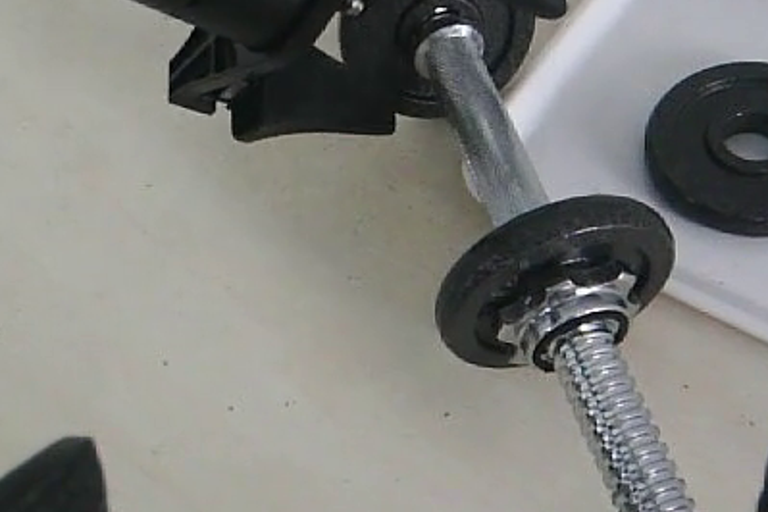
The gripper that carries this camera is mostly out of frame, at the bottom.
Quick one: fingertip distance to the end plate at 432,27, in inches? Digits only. 12.8
